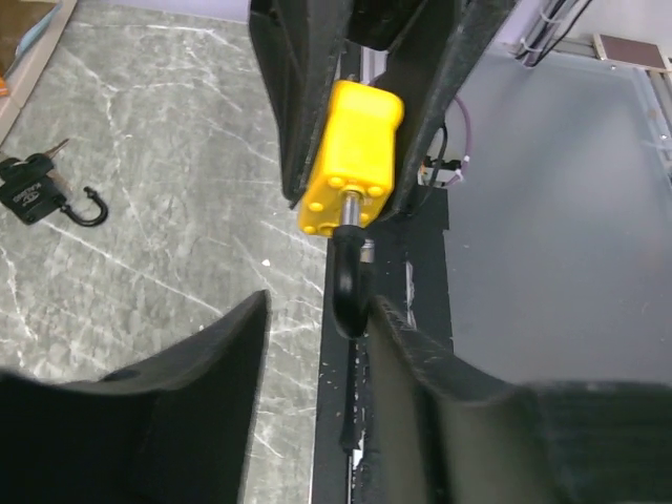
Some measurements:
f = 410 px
Prompt: Estimate depth: the black shackle at (349, 286). Report lengths in centimetres. Round it.
Response: around 11 centimeters

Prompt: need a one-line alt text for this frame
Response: Wrist view of dark gripper fingers holding a yellow lock-like block above a grey marbled tabletop.

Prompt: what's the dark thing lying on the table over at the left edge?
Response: a black padlock

Prompt: Say the depth of point (227, 327). Report lengths in centimetres. Round it.
Response: around 11 centimeters

Prompt: What depth does the camera see the black padlock at (32, 194) at (centimetres)? Round it.
Response: around 47 centimeters

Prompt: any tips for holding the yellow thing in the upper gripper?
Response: Grip it by the flat sides of the yellow body and keep clear of the metal rod sticking out.

